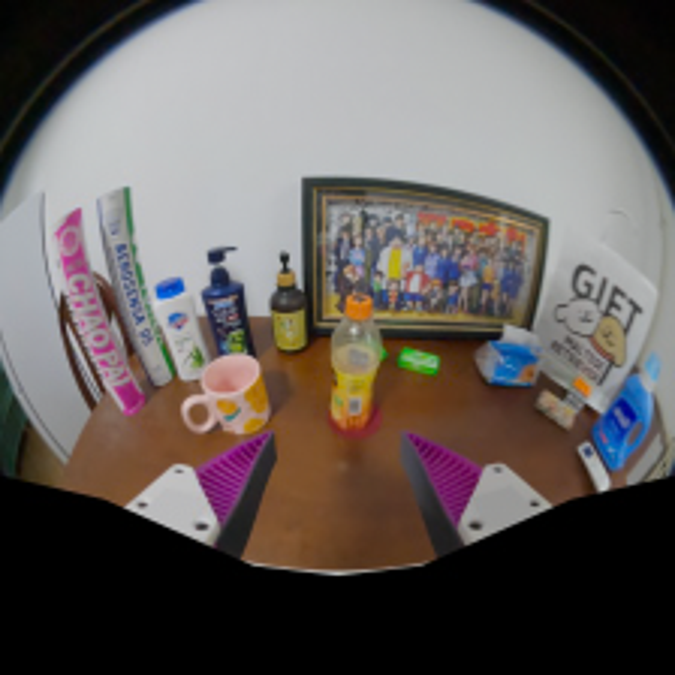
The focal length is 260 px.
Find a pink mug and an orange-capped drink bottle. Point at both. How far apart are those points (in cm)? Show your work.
Pink mug: at (227, 396), depth: about 32.9 cm
Orange-capped drink bottle: at (357, 369), depth: about 32.4 cm
Difference in the image plane: about 17.8 cm
Depth difference = 32.9 - 32.4 = 0.5 cm
Straight-line distance = sqrt(difference in the image plane^2 + depth difference^2) = sqrt(17.8^2 + 0.5^2) = 17.8 cm
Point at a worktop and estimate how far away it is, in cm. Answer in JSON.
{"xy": [332, 483], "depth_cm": 32.1}
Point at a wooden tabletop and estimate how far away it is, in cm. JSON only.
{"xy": [302, 498], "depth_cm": 30.0}
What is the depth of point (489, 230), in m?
0.507
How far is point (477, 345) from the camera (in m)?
0.599
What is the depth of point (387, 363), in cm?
54.4
